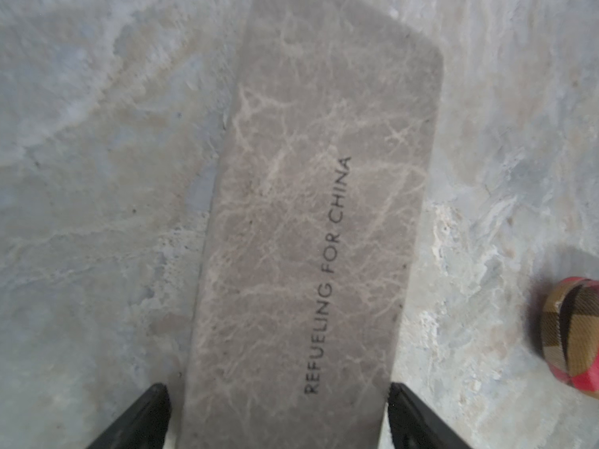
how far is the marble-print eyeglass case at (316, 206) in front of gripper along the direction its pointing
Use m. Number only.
0.013

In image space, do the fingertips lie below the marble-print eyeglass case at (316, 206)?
yes

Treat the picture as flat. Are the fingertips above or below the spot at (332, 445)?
above

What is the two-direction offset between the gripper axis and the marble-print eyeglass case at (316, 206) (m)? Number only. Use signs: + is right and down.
(0.011, -0.061)

